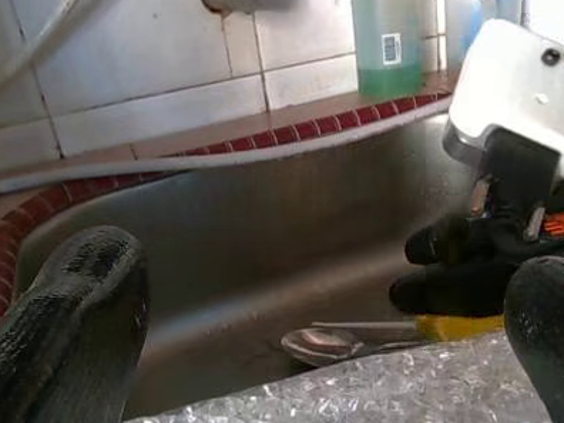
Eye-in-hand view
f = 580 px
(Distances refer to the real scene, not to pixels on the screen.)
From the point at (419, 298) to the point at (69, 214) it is 30 cm.
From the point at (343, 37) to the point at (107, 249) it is 51 cm.
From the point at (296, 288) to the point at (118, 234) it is 42 cm.
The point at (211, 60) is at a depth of 52 cm.
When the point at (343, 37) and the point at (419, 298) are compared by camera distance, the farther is the point at (343, 37).
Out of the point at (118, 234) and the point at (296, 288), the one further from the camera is the point at (296, 288).
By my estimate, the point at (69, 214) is 42 cm from the camera.
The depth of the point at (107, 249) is 9 cm.
